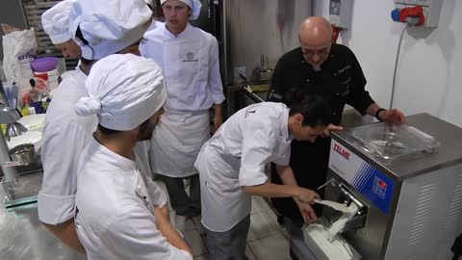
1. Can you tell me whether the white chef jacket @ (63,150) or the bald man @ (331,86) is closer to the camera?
The white chef jacket.
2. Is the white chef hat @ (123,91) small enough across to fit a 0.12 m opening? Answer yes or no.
No.
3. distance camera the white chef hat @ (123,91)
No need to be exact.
1.5 m.
